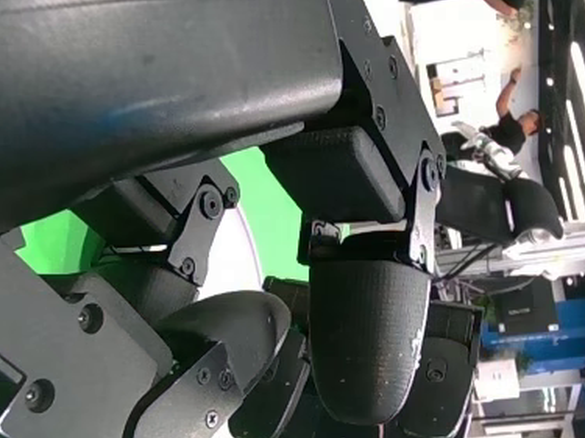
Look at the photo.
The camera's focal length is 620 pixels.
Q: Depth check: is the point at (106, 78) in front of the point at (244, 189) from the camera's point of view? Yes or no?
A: yes
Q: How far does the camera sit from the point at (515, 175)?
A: 2231 mm
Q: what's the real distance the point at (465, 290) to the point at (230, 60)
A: 2889 mm
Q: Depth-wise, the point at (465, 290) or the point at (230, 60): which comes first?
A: the point at (230, 60)
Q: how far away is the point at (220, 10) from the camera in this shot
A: 80 mm
